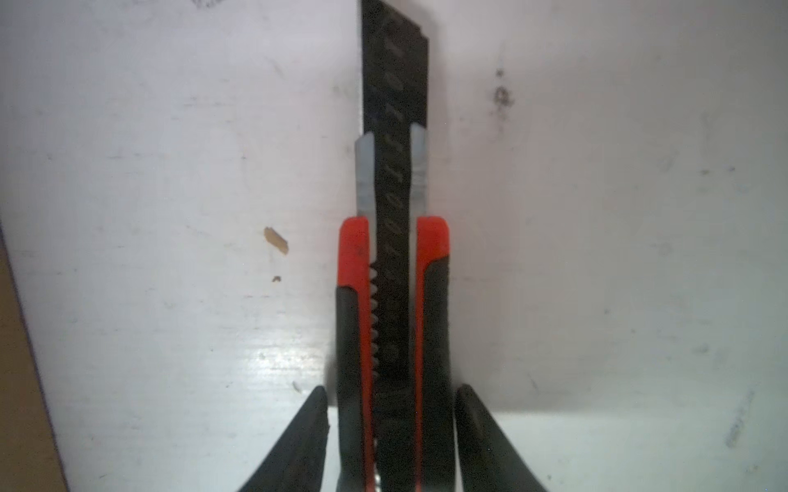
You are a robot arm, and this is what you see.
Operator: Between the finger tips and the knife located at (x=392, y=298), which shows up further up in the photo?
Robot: the knife located at (x=392, y=298)
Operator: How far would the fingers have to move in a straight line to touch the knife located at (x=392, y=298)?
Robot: ~3.9 cm
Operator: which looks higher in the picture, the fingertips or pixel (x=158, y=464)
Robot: the fingertips
